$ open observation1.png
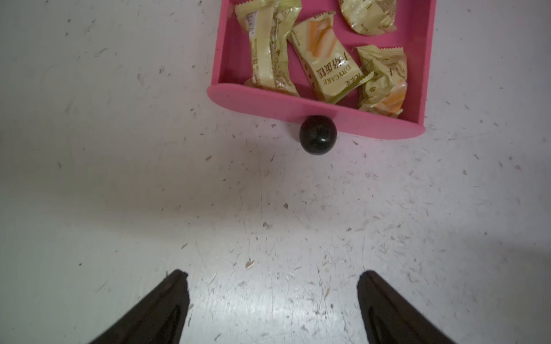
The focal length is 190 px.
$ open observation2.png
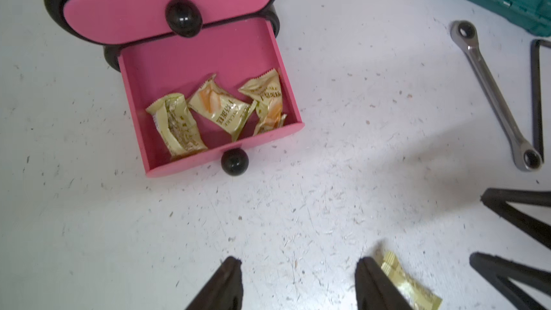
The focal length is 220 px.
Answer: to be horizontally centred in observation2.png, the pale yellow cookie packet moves right.
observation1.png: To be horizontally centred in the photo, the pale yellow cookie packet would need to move left.
